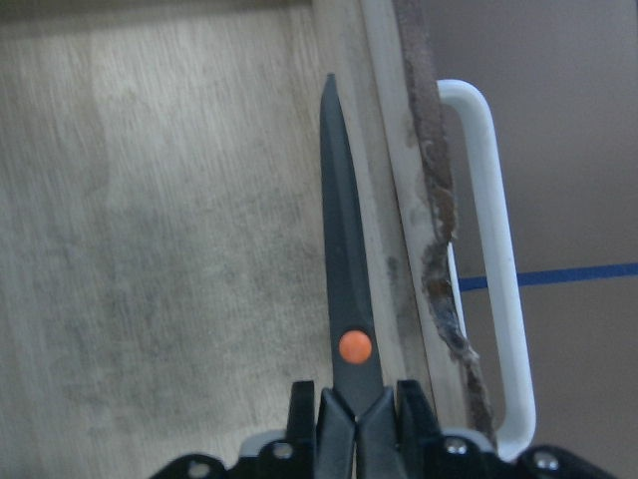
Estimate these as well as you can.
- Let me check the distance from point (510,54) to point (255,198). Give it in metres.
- Roughly 0.233 metres
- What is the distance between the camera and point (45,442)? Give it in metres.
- Roughly 0.201 metres
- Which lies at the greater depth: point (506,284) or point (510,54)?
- Point (510,54)
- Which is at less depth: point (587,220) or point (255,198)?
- Point (255,198)
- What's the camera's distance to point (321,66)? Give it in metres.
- Roughly 0.216 metres
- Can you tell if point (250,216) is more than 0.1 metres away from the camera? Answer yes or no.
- Yes
